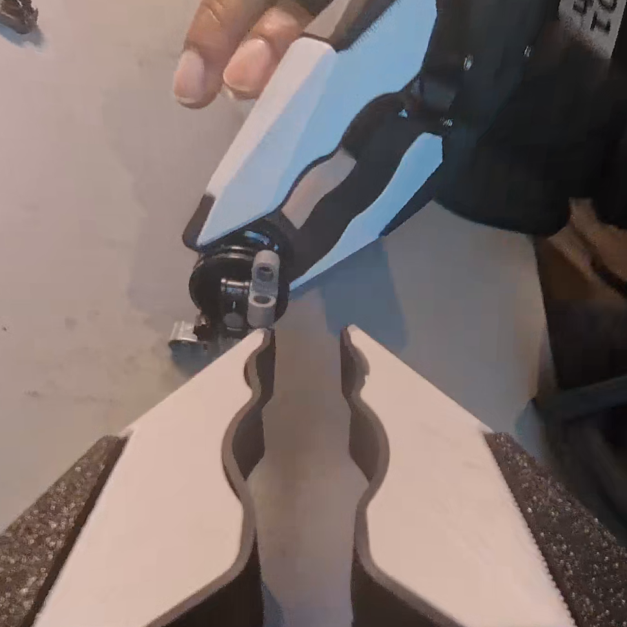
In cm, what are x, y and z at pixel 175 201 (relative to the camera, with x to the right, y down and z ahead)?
(-5.1, -3.9, 20.1)

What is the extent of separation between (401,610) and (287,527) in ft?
0.335

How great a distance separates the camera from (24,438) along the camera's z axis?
0.131 meters

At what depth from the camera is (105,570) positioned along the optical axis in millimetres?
67

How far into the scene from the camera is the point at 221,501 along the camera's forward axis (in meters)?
0.078

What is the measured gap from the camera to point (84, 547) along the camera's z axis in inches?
2.77

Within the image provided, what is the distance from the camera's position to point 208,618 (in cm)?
6.2

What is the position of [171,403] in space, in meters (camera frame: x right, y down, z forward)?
(-0.029, 0.019, 0.104)

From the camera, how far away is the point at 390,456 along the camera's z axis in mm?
88

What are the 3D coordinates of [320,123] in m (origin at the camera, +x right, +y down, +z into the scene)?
(0.002, -0.052, 0.158)

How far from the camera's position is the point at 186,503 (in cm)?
7.8

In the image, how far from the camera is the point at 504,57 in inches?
8.11

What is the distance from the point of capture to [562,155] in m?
0.362
